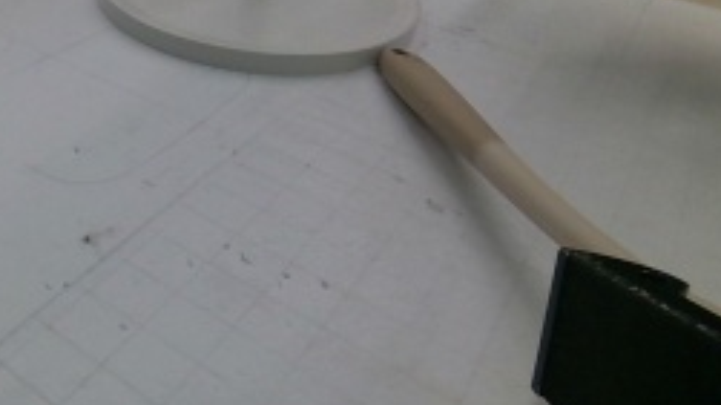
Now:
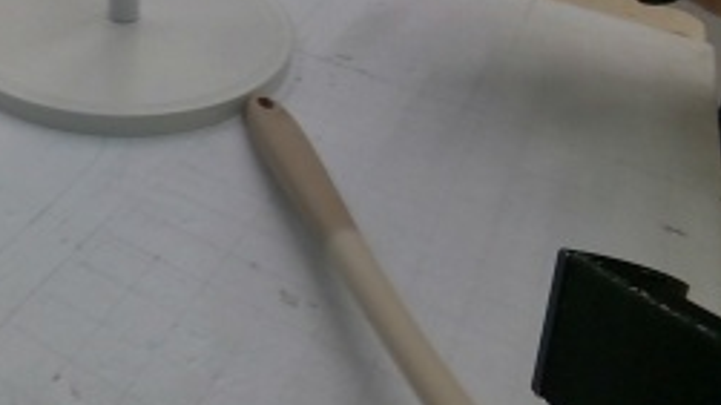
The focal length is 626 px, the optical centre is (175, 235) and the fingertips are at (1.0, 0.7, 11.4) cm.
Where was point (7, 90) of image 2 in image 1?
[161, 28]
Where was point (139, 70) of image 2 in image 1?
[278, 22]
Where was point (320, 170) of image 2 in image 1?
[461, 102]
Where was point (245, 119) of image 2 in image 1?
[379, 67]
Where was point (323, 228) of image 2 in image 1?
[470, 143]
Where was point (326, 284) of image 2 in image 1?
[469, 199]
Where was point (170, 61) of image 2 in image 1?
[307, 17]
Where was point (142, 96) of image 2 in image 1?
[283, 41]
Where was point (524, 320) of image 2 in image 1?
[664, 240]
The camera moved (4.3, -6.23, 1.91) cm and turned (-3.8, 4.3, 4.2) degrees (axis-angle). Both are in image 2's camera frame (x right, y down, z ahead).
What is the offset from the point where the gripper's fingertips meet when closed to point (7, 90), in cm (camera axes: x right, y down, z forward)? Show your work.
Same point in image 1: (161, 28)
Lens distortion: small
With the camera's turn undone = (161, 28) rotated by (3.8, -4.3, -4.2) degrees = (96, -17)
Disparity in y = -17 - 90 = -107 px
Pixels from centre = -17 - 235 = -252 px
Depth = (focal length · move down - pixels from centre · move ahead) / disparity = (626 · (-6.23) - (-252) · 1.91) / (-107) = (-3899.98 - (-481.32)) / (-107) = -3418.66 / (-107) = 32.0 cm
Right of the camera = (x - centre x) · depth / focal length = (7 - 175) · 32.0 / 626 = -8.6 cm
Down from the camera = (y - centre y) · depth / focal length = (90 - 235) · 32.0 / 626 = -7.4 cm
From the fingertips = (right, down, depth) - fingertips = (-8.6, -7.4, 32.0) - (1.0, 0.7, 11.4) = (-9.6, -8.1, 20.6) cm
Between the fingers? no
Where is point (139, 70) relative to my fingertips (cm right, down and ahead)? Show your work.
Same point in image 1: (278, 22)
Lens distortion: small
With the camera's turn undone = (278, 22) rotated by (3.8, -4.3, -4.2) degrees = (215, -29)
Disparity in y = -29 - 70 = -99 px
Pixels from centre = -29 - 235 = -264 px
Depth = (focal length · move down - pixels from centre · move ahead) / disparity = (626 · (-6.23) - (-264) · 1.91) / (-99) = (-3899.98 - (-504.24)) / (-99) = -3395.74 / (-99) = 34.3 cm
Right of the camera = (x - centre x) · depth / focal length = (139 - 175) · 34.3 / 626 = -2.0 cm
Down from the camera = (y - centre y) · depth / focal length = (70 - 235) · 34.3 / 626 = -9.0 cm
From the fingertips = (right, down, depth) - fingertips = (-2.0, -9.0, 34.3) - (1.0, 0.7, 11.4) = (-3.0, -9.7, 22.9) cm
Between the fingers? no
